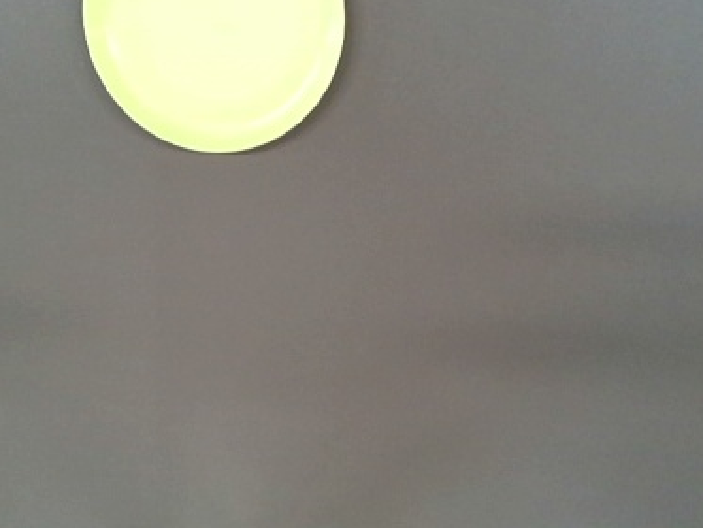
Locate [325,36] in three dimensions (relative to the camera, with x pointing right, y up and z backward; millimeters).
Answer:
(-20, 164, -533)

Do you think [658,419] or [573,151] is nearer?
[573,151]

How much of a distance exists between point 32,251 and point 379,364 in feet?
0.990

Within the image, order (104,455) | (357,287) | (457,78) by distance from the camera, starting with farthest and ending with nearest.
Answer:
(104,455) > (357,287) > (457,78)

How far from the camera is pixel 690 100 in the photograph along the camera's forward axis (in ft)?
1.854

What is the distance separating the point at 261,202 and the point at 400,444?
247mm

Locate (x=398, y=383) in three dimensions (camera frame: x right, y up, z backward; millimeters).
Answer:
(40, -103, -627)

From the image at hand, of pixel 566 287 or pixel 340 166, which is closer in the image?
pixel 340 166

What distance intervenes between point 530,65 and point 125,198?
0.325m

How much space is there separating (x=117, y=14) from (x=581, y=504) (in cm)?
57.0

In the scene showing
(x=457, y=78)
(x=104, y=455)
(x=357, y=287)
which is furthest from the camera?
(x=104, y=455)

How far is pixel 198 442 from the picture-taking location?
63.7 cm

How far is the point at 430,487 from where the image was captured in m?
0.659

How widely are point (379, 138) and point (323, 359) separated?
190 mm

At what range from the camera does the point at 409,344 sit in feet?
2.019

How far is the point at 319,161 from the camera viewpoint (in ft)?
1.862

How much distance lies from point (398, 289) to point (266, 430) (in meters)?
0.173

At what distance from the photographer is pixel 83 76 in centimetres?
54.1

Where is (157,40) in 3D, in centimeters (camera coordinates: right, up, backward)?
(-14.3, 16.3, -53.1)

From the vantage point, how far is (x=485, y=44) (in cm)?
54.7

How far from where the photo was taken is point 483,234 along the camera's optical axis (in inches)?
23.23

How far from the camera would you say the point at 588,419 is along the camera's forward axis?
644mm

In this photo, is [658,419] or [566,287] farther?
[658,419]
